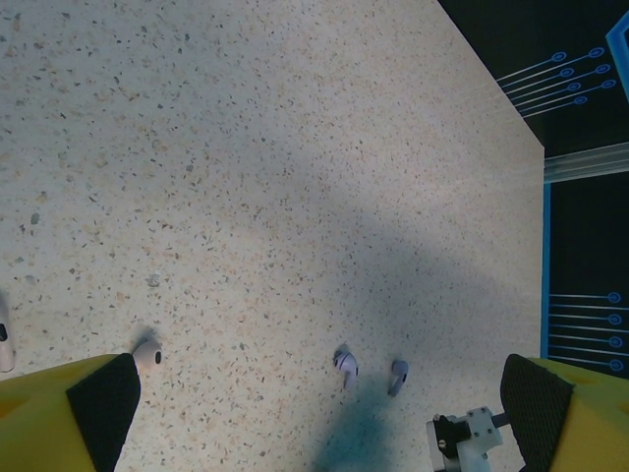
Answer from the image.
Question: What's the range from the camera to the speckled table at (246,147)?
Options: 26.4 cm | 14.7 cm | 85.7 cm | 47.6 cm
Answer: 26.4 cm

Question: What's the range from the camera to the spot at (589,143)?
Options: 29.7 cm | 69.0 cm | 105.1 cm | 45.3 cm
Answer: 69.0 cm

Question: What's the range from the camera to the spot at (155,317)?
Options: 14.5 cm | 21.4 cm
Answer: 21.4 cm

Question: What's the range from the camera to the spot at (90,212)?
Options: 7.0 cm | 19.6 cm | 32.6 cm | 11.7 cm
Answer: 19.6 cm

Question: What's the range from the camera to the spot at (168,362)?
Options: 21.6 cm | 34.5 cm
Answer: 21.6 cm

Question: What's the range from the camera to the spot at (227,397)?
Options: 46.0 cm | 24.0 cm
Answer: 24.0 cm

